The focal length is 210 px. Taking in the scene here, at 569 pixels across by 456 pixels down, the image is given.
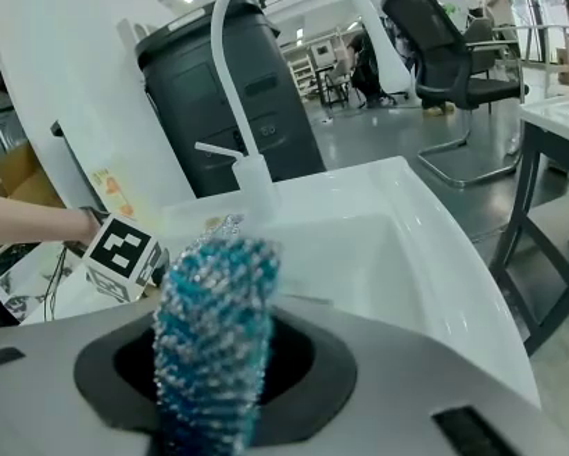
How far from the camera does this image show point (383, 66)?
0.158 m

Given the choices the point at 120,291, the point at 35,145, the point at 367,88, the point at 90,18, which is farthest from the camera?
the point at 367,88

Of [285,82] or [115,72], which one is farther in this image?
[285,82]

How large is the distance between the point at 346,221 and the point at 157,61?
30.65 inches

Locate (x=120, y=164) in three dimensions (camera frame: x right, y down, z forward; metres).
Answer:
(-0.342, -0.126, 0.338)

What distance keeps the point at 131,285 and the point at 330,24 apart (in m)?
5.612

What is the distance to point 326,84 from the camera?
3077 millimetres

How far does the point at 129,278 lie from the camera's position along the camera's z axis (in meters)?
0.177

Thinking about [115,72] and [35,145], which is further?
[35,145]

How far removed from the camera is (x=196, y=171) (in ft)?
2.435

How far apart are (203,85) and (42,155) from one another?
45.22 inches

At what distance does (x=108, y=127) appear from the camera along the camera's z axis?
387 millimetres

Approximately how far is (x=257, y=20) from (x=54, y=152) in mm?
1316

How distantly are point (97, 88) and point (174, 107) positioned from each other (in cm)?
29.0

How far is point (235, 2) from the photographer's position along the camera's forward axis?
42.3cm

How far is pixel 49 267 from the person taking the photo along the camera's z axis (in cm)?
39.3

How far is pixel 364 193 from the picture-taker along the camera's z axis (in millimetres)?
344

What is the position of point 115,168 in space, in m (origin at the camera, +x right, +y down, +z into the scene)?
(-0.347, -0.115, 0.332)

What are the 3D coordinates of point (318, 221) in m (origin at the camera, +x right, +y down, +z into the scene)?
(0.053, -0.009, 0.340)

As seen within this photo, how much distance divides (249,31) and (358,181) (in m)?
0.631

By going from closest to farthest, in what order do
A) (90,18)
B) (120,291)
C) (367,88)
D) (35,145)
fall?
(120,291)
(90,18)
(35,145)
(367,88)

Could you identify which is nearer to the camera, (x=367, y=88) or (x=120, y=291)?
(x=120, y=291)

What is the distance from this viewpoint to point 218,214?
1.412ft
